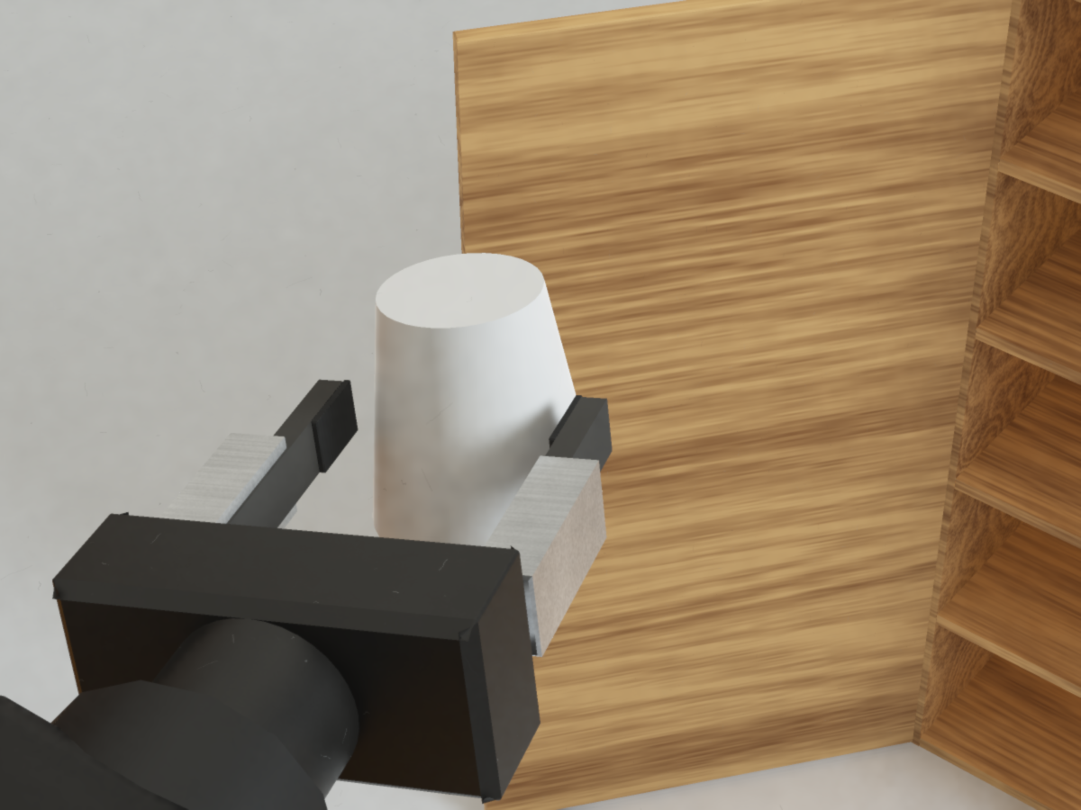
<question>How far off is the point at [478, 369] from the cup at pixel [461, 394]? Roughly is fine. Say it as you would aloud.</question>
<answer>One centimetre.</answer>
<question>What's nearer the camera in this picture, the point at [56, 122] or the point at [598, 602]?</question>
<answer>The point at [598, 602].</answer>
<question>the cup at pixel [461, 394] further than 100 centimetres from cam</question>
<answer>No.</answer>
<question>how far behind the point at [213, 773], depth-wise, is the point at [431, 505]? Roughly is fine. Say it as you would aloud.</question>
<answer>Twenty centimetres.</answer>
